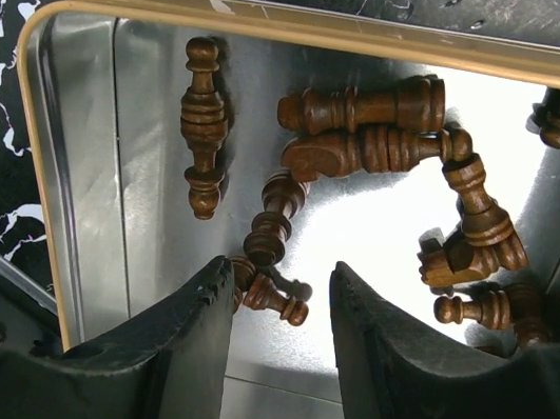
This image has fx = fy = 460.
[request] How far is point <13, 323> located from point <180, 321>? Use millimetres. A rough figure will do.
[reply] 222 millimetres
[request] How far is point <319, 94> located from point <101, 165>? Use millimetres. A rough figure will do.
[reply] 91 millimetres
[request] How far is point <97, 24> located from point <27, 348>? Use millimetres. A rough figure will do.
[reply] 204 millimetres
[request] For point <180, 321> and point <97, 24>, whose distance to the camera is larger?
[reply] Point <97, 24>
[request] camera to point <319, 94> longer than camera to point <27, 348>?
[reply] No
